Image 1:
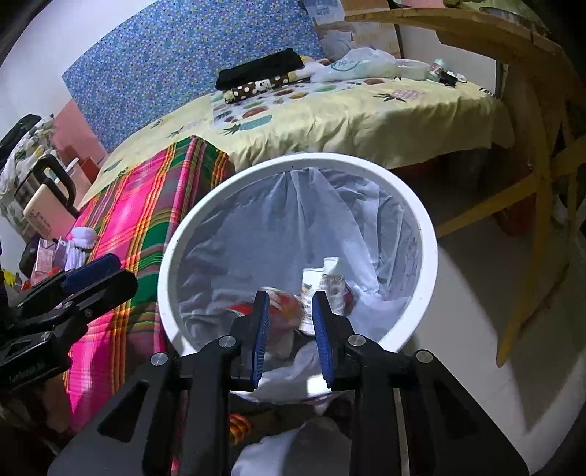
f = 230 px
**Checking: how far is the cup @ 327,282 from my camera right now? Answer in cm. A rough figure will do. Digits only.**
22

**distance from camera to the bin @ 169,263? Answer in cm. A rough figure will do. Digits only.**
19

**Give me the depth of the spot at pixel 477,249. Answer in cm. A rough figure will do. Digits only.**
60

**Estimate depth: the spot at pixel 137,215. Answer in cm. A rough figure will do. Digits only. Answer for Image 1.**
29

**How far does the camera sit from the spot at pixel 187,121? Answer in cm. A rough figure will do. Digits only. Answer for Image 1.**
91

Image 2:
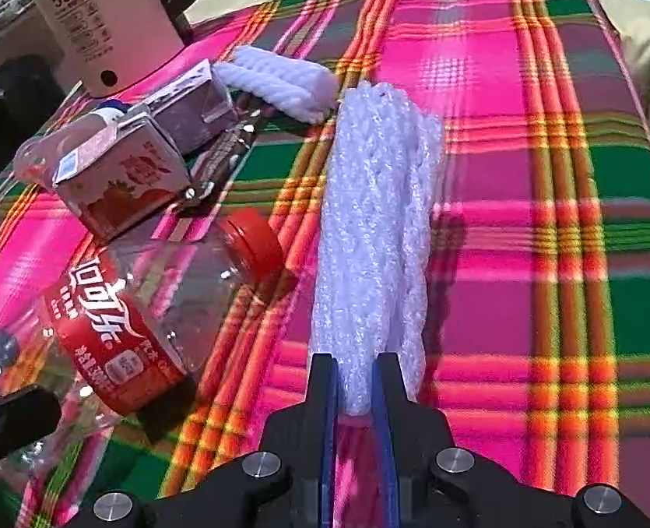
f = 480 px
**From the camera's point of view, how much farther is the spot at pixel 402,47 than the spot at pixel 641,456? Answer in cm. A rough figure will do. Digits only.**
20

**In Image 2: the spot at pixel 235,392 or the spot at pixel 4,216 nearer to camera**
spot at pixel 235,392

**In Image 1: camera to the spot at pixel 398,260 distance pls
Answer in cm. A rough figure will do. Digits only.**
20

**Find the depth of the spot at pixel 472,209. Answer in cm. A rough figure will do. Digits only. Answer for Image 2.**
20

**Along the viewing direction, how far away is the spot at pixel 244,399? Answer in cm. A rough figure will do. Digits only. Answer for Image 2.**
18

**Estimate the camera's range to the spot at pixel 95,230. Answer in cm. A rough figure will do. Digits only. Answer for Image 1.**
32

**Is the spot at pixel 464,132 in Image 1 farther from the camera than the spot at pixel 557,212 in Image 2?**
yes

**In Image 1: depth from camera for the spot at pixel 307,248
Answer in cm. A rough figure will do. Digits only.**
31

